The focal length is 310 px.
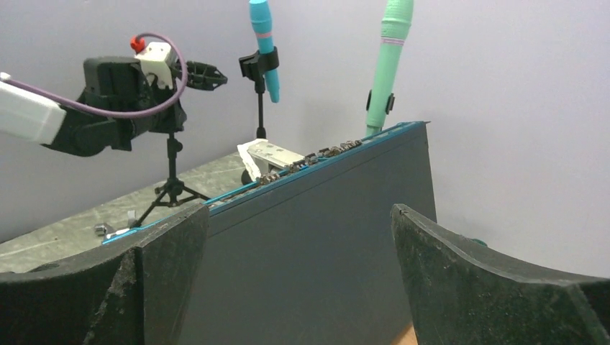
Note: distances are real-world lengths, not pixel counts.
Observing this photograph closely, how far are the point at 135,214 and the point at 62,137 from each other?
320mm

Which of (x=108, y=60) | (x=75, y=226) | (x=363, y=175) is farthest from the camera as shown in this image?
(x=75, y=226)

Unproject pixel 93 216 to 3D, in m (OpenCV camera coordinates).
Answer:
(-0.475, 0.100, 0.677)

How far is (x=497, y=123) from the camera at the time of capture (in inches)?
23.24

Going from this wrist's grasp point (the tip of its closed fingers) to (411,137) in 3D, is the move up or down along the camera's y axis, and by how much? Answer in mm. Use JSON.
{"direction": "up", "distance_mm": 68}

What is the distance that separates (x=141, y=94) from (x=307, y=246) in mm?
339

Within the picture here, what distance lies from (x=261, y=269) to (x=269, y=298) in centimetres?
3.3

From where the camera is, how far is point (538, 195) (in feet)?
1.915

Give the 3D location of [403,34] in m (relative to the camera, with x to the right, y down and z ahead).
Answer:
(0.142, -0.208, 0.475)

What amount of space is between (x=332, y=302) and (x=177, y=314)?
27.5 cm

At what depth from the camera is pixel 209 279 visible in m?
0.259

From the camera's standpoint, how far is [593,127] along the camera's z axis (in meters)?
0.500

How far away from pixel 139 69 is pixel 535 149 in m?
0.675

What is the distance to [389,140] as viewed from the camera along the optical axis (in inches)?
16.64

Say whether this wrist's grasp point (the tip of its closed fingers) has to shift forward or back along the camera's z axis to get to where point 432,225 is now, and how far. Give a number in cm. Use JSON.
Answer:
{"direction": "back", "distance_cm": 3.8}

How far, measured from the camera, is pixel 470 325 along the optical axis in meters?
0.075

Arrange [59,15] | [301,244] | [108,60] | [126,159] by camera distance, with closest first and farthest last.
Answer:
[301,244], [108,60], [59,15], [126,159]

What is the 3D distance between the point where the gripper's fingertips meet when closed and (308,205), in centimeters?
18.0

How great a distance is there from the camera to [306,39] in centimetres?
81.6

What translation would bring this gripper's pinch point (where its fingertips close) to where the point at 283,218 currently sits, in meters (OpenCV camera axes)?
(-0.021, 0.028, 0.158)

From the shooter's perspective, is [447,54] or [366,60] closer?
[447,54]

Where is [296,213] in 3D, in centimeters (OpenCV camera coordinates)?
(-1.4, 4.4, 31.9)

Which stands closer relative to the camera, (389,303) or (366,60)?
(389,303)

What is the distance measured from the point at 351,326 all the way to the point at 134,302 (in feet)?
1.150

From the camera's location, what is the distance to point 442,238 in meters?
0.097

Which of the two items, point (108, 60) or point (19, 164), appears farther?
point (19, 164)

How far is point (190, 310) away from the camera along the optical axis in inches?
9.80
